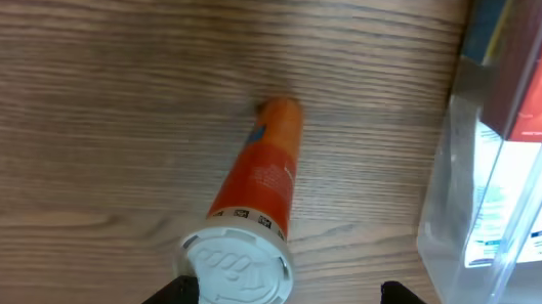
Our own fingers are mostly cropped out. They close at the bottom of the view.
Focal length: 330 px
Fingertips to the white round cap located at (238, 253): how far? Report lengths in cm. 1.9 cm
